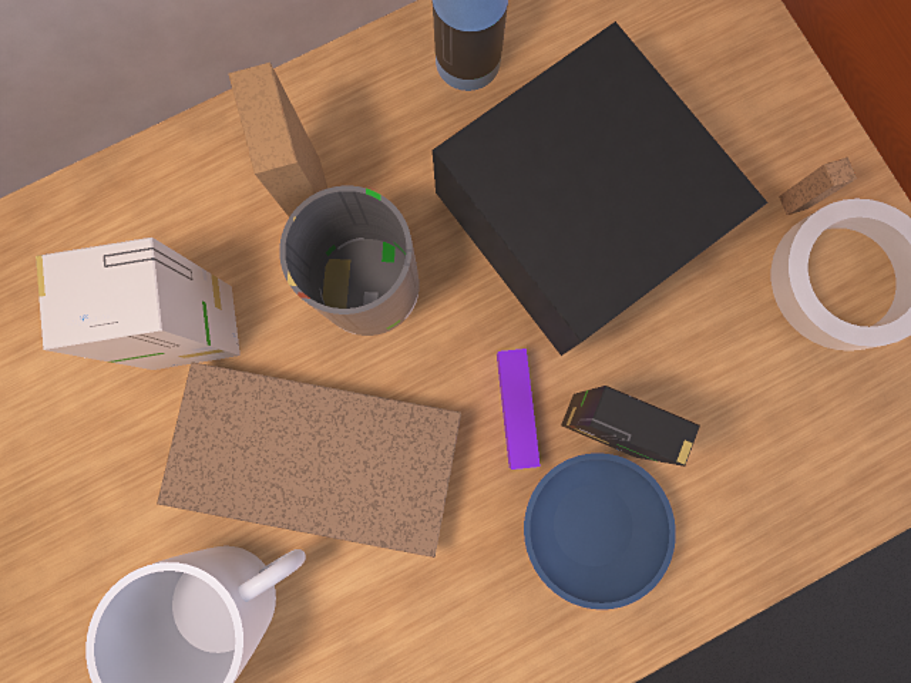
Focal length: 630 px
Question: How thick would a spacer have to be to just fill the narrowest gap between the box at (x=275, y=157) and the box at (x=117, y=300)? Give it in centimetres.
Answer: 6.3 cm.

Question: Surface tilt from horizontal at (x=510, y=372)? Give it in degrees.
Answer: 0°.

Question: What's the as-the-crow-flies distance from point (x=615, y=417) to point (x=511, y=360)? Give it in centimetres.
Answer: 9.8 cm.

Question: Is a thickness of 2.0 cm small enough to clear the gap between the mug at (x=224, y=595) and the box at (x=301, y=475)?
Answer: No.

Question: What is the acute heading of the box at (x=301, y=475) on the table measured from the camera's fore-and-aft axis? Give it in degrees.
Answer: 79°.

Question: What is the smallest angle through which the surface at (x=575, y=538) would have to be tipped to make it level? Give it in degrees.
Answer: 0°.

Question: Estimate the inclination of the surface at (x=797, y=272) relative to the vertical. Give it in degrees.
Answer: 90°.

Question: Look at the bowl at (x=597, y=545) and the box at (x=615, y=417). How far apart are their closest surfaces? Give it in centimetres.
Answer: 0.5 cm.

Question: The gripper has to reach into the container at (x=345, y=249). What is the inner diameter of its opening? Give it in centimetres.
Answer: 6.9 cm.

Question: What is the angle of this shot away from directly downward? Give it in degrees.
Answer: 8°.

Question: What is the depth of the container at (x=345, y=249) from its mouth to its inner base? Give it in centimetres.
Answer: 9.0 cm.

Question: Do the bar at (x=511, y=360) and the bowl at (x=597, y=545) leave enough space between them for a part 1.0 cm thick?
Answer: No.

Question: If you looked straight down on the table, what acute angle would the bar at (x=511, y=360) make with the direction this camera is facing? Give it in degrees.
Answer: 6°.

